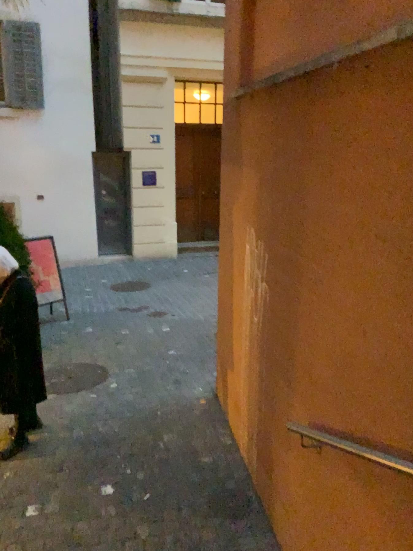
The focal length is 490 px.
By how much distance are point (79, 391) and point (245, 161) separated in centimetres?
259

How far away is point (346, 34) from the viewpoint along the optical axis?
1.97m

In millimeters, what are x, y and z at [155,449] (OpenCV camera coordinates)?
(-374, 1274, 3610)

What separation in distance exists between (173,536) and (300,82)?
2.50m

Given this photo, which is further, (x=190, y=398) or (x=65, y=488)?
(x=190, y=398)

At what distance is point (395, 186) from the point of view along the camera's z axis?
4.92 ft

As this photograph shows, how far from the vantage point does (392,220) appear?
4.99ft

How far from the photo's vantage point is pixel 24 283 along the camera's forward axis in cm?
351

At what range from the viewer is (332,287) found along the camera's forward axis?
76.8 inches

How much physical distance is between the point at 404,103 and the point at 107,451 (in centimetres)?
307

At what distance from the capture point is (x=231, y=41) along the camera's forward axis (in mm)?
3546

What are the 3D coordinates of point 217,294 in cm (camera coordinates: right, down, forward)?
(9, 16, 404)

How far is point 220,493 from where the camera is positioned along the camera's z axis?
10.4 feet

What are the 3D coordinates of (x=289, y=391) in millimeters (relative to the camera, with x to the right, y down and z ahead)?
(416, 584, 2476)

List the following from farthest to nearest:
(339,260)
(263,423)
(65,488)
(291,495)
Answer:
(65,488)
(263,423)
(291,495)
(339,260)

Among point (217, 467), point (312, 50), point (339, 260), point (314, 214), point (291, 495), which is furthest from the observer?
point (217, 467)

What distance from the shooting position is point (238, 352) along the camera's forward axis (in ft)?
11.5

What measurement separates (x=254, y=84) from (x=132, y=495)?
8.66 feet

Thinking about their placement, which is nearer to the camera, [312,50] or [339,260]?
[339,260]

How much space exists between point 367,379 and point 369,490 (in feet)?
1.25

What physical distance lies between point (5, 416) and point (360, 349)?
315cm

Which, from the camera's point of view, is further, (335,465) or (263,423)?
(263,423)

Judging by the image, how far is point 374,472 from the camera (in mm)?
1667
